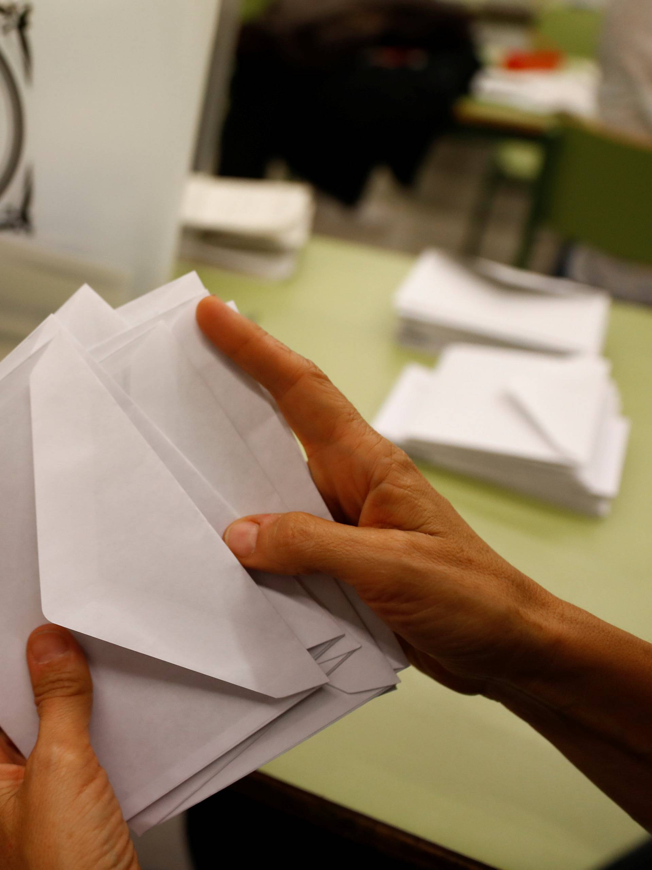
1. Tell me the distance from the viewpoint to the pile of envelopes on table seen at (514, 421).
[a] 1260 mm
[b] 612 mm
b
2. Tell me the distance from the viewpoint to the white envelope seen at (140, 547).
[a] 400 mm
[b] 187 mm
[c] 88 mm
a
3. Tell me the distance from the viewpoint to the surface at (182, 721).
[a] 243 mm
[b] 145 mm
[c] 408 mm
c
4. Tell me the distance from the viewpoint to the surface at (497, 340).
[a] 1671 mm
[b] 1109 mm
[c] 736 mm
c
